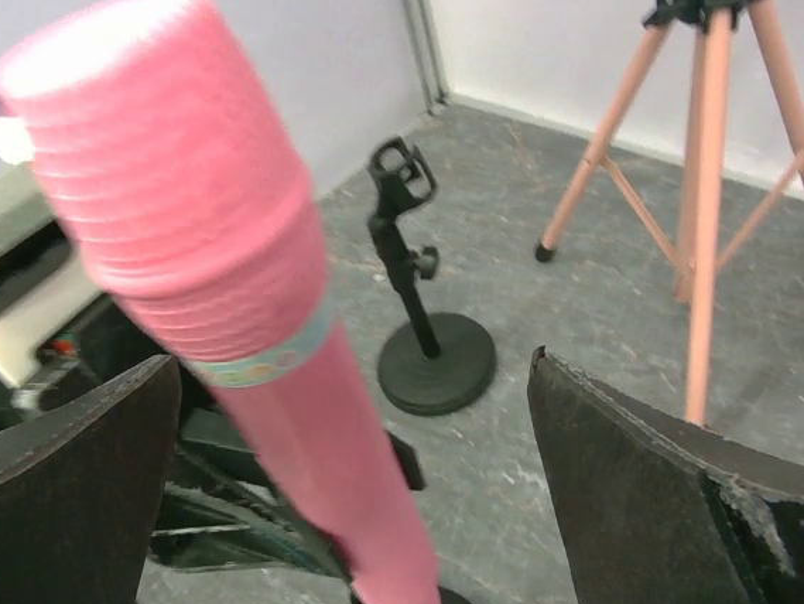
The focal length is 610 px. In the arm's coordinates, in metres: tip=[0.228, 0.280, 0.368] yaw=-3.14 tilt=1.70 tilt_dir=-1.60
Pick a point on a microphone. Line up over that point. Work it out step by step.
Microphone: pixel (170, 167)
Going straight down, the gripper lands at: (353, 365)
Offset right in the image ≈ -0.009 m
Offset up in the image ≈ -0.014 m, after correcting for the viewing angle (in raw pixels, the point is above the landing spot)
Image right, in the arm's axes = (cos(yaw), sin(yaw)) = (cos(-3.14), sin(-3.14)) = (-1.000, -0.002)
Image up, in the arm's axes = (-sin(yaw), cos(yaw)) = (0.002, -1.000)
Move = offset right × image right + offset up × image up = -0.009 × (-1.000, -0.002) + (-0.014) × (0.002, -1.000) = (0.009, 0.014) m
Target = tip + move = (0.228, 0.280) + (0.009, 0.014) = (0.237, 0.294) m
Length of the move = √(0.009² + 0.014²) = 0.017 m
Lined up already (within 0.02 m)? 0.017 < 0.02, so yes
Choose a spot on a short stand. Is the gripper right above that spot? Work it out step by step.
Short stand: pixel (435, 371)
Going straight down, the gripper lands at: (353, 365)
Offset right in the image ≈ -0.025 m, after correcting for the viewing angle (in raw pixels, the point is right of the landing spot)
Offset up in the image ≈ 0.265 m
Image right, in the arm's axes = (cos(yaw), sin(yaw)) = (cos(-3.14), sin(-3.14)) = (-1.000, -0.002)
Image up, in the arm's axes = (-sin(yaw), cos(yaw)) = (0.002, -1.000)
Move = offset right × image right + offset up × image up = -0.025 × (-1.000, -0.002) + 0.265 × (0.002, -1.000) = (0.026, -0.265) m
Target = tip + move = (0.228, 0.280) + (0.026, -0.265) = (0.254, 0.015) m
Length of the move = √(0.026² + (-0.265)²) = 0.266 m
Lined up (within 0.02 m)? 0.266 ≥ 0.02, so no
